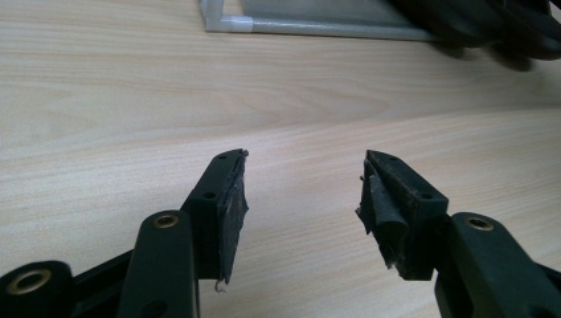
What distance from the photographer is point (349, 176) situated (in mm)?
180

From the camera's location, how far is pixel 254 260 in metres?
0.14

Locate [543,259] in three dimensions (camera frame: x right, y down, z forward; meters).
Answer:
(0.174, 0.066, 0.189)

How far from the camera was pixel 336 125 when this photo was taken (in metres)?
0.20

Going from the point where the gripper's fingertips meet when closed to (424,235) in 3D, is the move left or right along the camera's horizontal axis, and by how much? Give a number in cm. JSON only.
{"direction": "right", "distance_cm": 2.7}

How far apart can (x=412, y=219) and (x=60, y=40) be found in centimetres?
21.4

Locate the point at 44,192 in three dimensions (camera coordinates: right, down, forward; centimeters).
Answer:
(-10.6, 1.5, 12.8)

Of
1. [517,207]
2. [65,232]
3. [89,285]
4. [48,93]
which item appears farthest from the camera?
[517,207]

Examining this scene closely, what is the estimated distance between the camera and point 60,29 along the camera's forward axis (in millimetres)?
177

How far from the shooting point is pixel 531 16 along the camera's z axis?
31.8 centimetres

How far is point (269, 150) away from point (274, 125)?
0.02 metres

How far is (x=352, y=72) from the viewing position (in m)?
0.24

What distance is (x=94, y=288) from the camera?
2.43 inches

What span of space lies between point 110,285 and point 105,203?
82 mm

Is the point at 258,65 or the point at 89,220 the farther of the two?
the point at 258,65

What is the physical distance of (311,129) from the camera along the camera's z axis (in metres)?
0.19

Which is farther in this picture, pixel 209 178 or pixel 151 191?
pixel 151 191

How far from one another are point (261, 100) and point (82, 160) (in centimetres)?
10.7

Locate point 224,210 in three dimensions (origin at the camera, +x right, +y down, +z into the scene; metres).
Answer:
(-0.015, 0.013, 0.075)

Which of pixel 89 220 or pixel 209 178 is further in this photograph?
pixel 89 220

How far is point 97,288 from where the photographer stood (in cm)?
6.2

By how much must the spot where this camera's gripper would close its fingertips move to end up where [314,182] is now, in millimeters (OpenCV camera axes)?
(10, 6, 57)

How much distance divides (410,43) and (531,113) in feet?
0.46

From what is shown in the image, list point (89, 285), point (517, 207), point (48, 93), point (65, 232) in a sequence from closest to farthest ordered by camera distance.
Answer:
point (89, 285)
point (65, 232)
point (48, 93)
point (517, 207)

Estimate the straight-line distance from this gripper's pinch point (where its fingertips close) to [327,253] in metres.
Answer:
0.06

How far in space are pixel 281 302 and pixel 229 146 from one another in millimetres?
87

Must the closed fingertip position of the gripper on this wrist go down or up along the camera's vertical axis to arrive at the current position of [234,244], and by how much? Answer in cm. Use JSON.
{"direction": "down", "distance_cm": 1.8}
